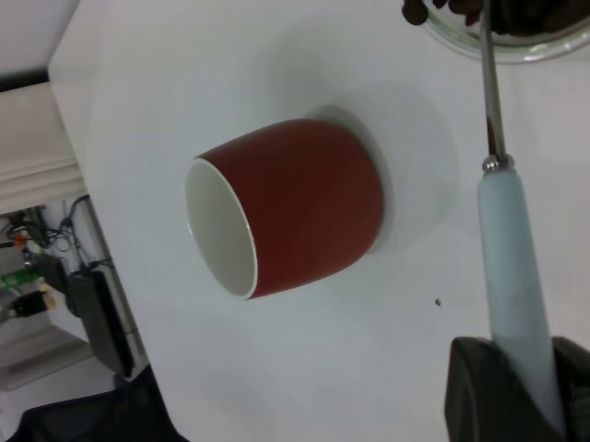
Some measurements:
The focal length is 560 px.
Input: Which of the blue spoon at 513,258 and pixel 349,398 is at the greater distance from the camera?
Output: pixel 349,398
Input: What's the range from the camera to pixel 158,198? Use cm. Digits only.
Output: 61.2
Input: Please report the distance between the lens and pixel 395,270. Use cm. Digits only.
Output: 32.5
